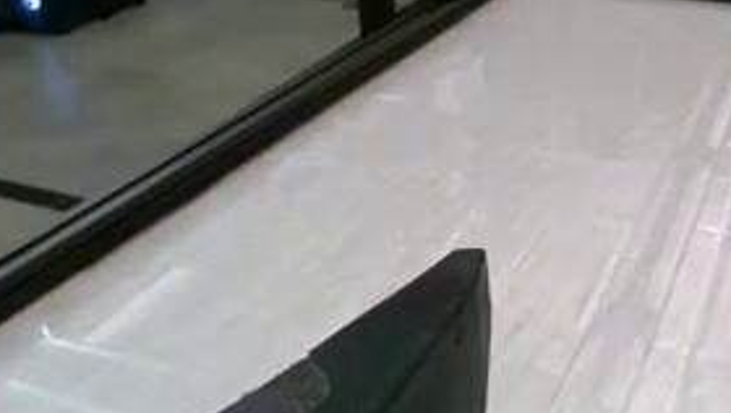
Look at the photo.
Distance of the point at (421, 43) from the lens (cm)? 66.2 centimetres
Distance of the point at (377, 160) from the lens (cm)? 50.4 centimetres
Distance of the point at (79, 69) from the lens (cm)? 255.6 centimetres
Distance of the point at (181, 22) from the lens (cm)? 283.4 centimetres
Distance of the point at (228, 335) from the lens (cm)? 38.1 centimetres
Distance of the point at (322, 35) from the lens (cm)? 260.8 centimetres
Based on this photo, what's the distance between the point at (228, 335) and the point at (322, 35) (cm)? 230.0 centimetres
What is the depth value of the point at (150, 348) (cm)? 38.1 centimetres
